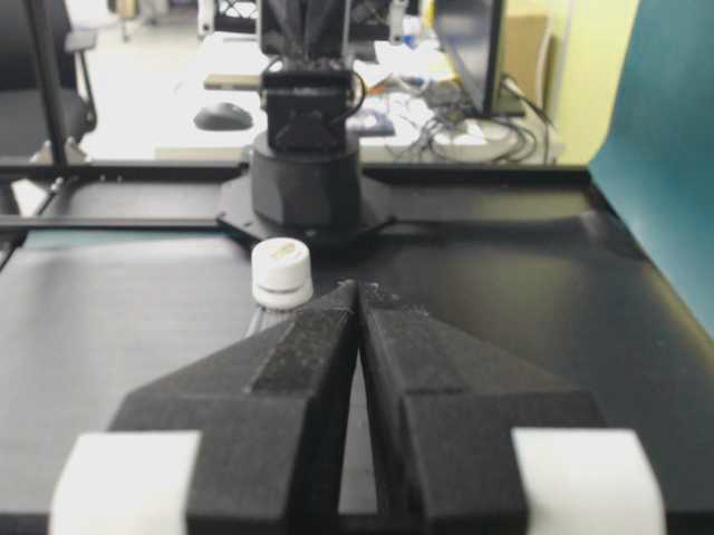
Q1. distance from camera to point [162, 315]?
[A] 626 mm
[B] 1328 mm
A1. [A] 626 mm

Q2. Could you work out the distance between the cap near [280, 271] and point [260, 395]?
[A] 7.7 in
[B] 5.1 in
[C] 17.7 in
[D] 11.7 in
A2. [D] 11.7 in

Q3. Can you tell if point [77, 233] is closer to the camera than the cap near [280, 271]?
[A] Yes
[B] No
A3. [B] No

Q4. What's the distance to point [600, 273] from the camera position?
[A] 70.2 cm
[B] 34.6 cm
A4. [A] 70.2 cm

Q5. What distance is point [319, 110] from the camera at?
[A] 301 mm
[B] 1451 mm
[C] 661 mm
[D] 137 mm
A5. [C] 661 mm

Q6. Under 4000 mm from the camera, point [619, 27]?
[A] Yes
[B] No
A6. [A] Yes

